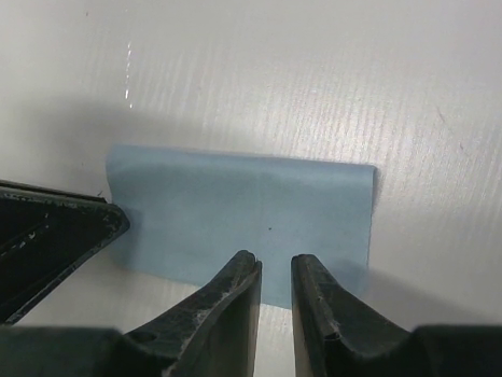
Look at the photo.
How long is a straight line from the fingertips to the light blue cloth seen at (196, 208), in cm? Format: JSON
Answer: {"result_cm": 7.6}
